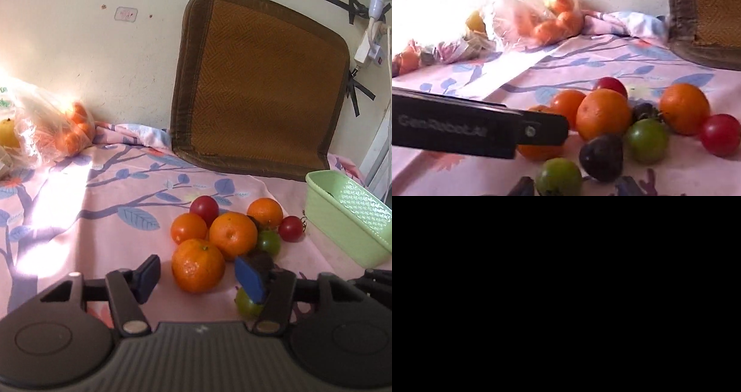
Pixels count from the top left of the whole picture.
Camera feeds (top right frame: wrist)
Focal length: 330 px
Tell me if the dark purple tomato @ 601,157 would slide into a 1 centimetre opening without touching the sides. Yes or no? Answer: No
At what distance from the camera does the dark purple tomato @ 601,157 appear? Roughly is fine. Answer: 20 centimetres
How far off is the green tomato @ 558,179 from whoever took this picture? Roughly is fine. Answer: 18 centimetres
